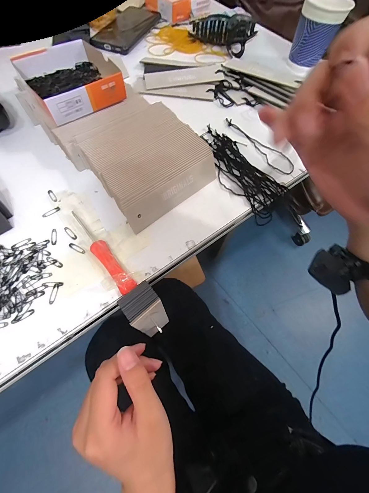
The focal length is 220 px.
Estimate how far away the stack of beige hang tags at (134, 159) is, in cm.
26.6
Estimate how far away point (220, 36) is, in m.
0.382
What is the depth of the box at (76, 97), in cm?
27.9
